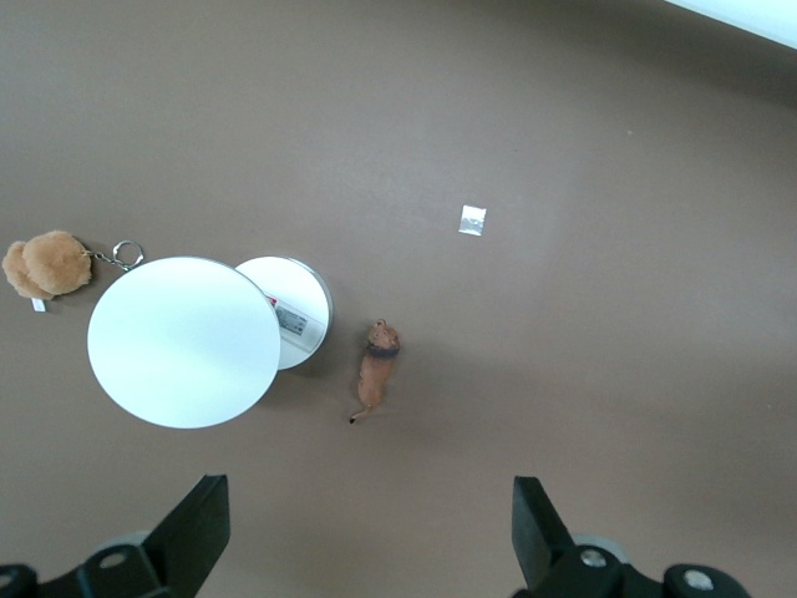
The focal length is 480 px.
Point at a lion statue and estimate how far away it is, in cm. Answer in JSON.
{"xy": [379, 371], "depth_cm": 52.6}
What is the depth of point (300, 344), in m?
0.502
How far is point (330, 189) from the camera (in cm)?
51.0
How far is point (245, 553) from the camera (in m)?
0.555
